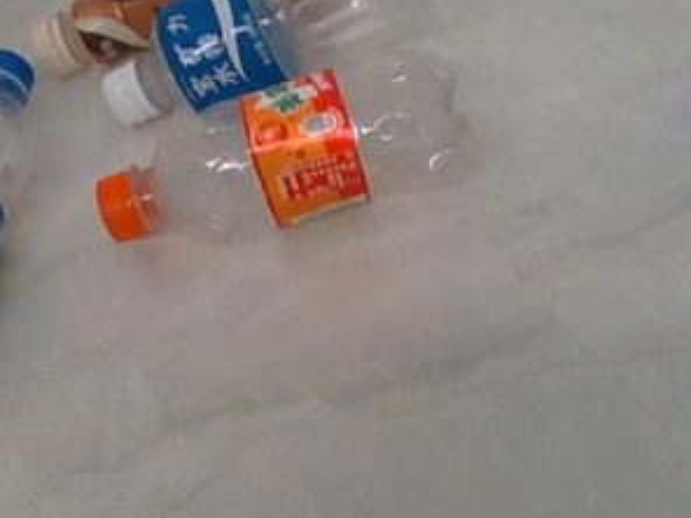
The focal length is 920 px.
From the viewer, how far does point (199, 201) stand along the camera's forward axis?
14.82 inches

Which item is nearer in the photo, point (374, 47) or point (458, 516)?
point (458, 516)

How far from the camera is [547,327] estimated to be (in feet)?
1.171

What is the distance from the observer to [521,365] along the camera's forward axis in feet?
1.144

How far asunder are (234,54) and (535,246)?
6.21 inches

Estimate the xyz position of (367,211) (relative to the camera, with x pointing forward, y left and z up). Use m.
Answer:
(0.407, -0.009, 0.021)

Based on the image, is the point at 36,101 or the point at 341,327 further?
the point at 36,101

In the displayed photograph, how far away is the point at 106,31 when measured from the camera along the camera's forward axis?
477 mm

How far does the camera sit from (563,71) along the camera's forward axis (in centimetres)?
43.8

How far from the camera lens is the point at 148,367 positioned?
0.374 m

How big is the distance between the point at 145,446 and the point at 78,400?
41 mm

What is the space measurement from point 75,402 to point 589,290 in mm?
208

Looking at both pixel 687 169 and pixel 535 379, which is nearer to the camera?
pixel 535 379

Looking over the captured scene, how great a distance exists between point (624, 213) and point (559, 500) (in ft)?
0.413

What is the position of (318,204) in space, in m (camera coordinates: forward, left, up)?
(0.382, 0.012, 0.023)

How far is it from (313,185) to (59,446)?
5.78 inches

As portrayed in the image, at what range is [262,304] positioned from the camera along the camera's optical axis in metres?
0.385

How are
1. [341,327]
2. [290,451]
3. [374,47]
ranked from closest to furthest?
[290,451], [341,327], [374,47]

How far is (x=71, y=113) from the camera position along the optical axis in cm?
48.4

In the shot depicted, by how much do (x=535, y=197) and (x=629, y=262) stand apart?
48mm

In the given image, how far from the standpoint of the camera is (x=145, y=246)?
41.5 centimetres

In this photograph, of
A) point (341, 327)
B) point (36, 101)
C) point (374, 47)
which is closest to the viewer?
point (341, 327)

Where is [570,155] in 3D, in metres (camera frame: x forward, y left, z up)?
(0.406, -0.094, 0.044)
